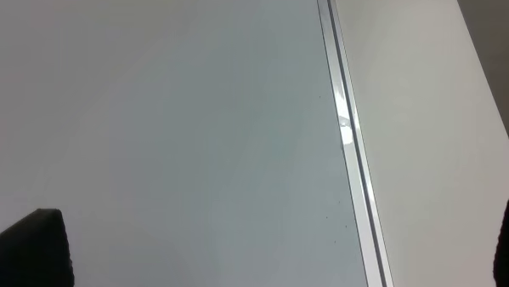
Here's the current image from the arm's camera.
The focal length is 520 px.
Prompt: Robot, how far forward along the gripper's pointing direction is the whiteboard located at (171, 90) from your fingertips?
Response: About 35.4 cm

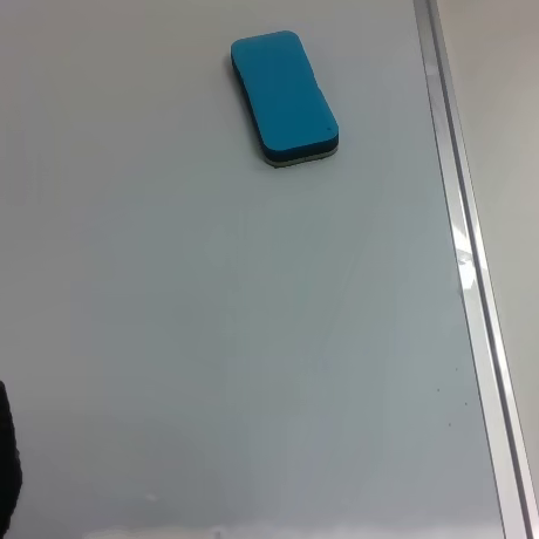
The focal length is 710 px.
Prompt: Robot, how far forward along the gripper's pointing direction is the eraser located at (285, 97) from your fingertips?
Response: About 39.9 cm

